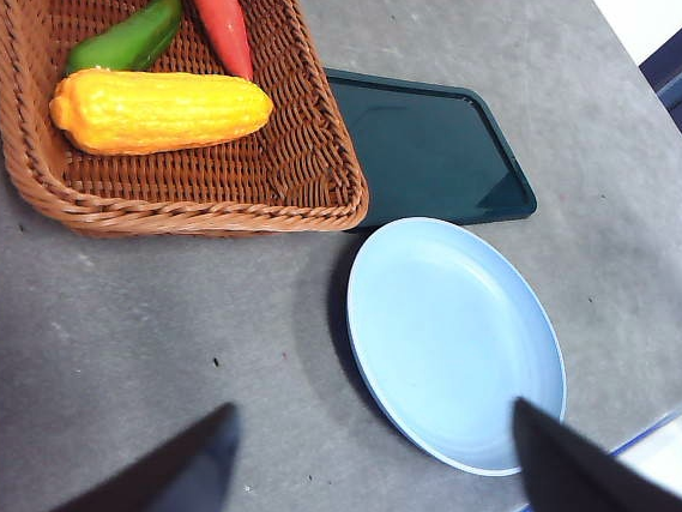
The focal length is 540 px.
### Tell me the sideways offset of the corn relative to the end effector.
0.122 m to the left

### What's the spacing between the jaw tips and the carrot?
0.360 m

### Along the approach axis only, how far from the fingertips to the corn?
0.217 m

